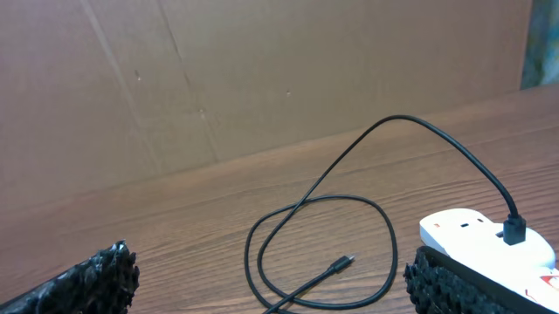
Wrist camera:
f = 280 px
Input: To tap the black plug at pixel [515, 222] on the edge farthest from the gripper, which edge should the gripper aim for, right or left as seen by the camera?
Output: Right
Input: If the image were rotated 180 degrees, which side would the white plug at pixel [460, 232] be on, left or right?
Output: Left
